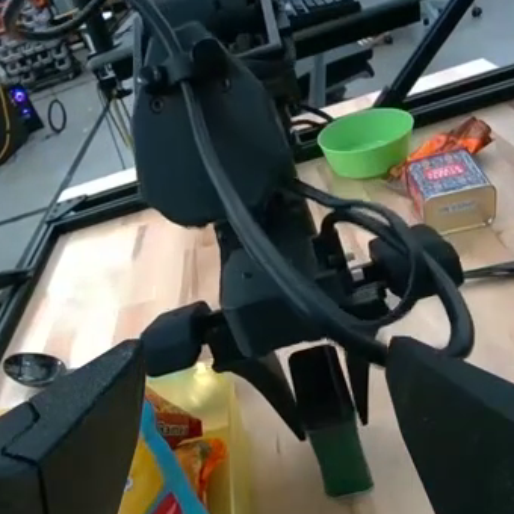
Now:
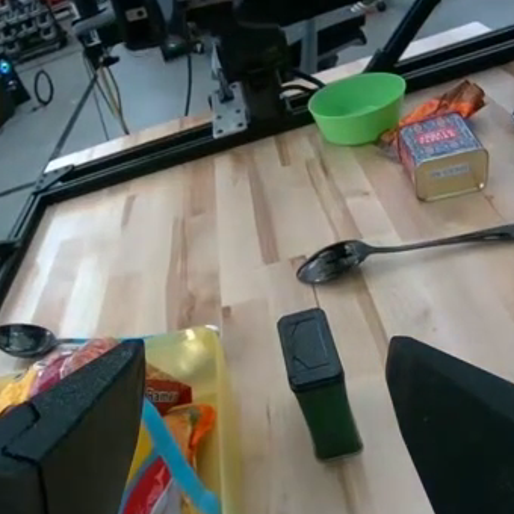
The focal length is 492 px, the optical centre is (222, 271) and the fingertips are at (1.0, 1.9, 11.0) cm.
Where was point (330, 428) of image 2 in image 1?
[340, 465]
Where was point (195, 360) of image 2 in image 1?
[205, 393]
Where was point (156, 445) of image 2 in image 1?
[167, 479]
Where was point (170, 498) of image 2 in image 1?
out of view
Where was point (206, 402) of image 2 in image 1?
[216, 436]
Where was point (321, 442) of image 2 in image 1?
[331, 478]
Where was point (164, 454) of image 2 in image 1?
[174, 489]
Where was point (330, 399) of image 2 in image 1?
[340, 436]
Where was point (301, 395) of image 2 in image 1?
[311, 430]
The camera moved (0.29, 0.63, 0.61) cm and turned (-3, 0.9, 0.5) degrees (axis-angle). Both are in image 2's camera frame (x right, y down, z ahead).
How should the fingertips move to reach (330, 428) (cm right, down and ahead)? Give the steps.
Match in image 1: (340, 465)
Lens distortion: small
Corrected for the turn = (340, 465) rotated by (3, -0.9, -0.5) degrees = (331, 434)
Shift in y = 434 - 428 = 6 px, too small to triangulate
Estimated depth ≈ 29.4 cm
Right of the camera = (x - centre x) * depth / focal length = (330 - 222) * 29.4 / 492 = 6.5 cm
Down from the camera = (y - centre y) * depth / focal length = (428 - 271) * 29.4 / 492 = 9.4 cm
Offset = (right, down, depth) - fingertips = (6.5, 9.4, 29.4) - (1.0, 1.9, 11.0) = (5.5, 7.5, 18.4) cm
Would closing now pinch that exact spot? no
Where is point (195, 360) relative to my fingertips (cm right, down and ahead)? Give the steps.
Match in image 1: (205, 393)
Lens distortion: small
Corrected for the turn = (205, 393) rotated by (3, -0.9, -0.5) degrees = (198, 366)
Shift in y = 366 - 360 = 6 px, too small to triangulate
Estimated depth ≈ 36.2 cm
Right of the camera = (x - centre x) * depth / focal length = (195 - 222) * 36.2 / 492 = -2.0 cm
Down from the camera = (y - centre y) * depth / focal length = (360 - 271) * 36.2 / 492 = 6.5 cm
Offset = (right, down, depth) - fingertips = (-2.0, 6.5, 36.2) - (1.0, 1.9, 11.0) = (-3.0, 4.6, 25.2) cm
Would closing now pinch that exact spot? no
